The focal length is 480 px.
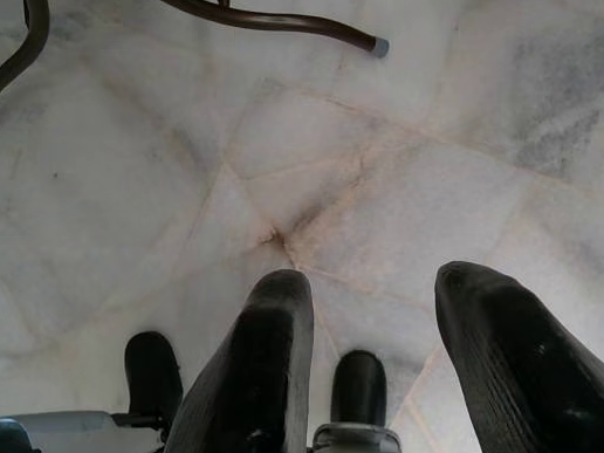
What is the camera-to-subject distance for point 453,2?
0.707m

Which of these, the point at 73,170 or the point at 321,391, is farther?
the point at 73,170

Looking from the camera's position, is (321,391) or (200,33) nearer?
(321,391)

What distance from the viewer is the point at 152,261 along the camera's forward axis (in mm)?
714

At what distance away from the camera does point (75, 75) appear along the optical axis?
2.627 feet

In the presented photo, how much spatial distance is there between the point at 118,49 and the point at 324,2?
34.6 centimetres

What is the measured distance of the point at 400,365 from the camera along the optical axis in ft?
2.067

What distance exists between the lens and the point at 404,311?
642 millimetres

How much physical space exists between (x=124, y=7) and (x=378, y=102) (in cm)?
46.3

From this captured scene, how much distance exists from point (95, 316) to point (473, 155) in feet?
1.967

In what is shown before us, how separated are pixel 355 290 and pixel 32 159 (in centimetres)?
55.4

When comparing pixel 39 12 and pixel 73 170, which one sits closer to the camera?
pixel 39 12

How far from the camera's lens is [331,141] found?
2.301 ft

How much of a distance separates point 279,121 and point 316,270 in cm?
23.4

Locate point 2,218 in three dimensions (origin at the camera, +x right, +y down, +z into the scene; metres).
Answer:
(-0.466, -0.012, 0.764)

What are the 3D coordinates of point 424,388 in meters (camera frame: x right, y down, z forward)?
(0.164, 0.217, 0.620)

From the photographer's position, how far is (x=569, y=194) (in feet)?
2.086

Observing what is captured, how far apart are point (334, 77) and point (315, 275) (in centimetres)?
30.0

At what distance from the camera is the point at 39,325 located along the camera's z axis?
723mm

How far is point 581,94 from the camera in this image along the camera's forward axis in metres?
0.656

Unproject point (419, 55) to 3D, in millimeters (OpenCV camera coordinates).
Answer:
(177, -256, 701)
